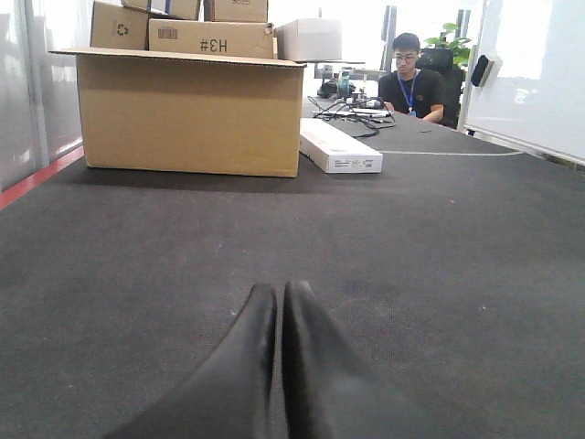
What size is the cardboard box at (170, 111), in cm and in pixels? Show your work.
True span ≈ 44.6 cm
Edges: (79, 106), (299, 119)
Apparent span = √((299 − 79)² + (119 − 106)²) = 220 px
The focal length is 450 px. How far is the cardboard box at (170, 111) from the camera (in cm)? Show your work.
Distance = focal length × true span / apparent span = 450 × 44.6 / 220 = 91.2 cm
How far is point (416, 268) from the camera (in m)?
0.593
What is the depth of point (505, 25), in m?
1.587
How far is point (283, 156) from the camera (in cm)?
97.4
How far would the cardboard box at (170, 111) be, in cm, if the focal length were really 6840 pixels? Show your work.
Distance = focal length × true span / apparent span = 6840 × 44.6 / 220 = 1386.7 cm
